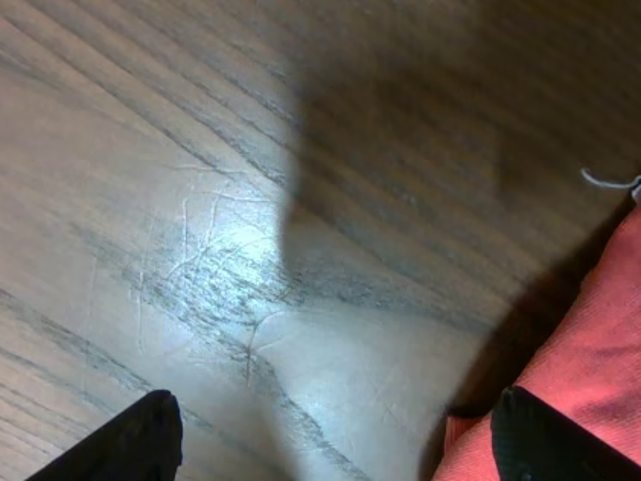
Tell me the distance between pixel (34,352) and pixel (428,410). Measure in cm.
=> 12.7
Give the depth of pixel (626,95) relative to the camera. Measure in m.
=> 0.123
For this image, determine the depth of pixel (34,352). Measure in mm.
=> 160
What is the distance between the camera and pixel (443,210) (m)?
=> 0.135
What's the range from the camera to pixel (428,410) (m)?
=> 0.154
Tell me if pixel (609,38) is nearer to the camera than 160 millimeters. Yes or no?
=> Yes.
